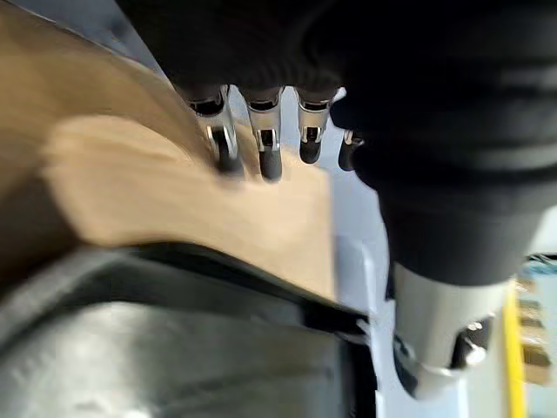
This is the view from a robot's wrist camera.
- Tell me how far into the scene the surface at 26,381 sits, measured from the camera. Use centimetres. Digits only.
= 8.3
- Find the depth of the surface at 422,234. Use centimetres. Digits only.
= 6.3
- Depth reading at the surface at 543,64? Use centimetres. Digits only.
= 4.1
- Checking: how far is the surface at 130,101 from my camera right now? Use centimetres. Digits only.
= 12.2
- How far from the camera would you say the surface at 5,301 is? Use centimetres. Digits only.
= 8.4
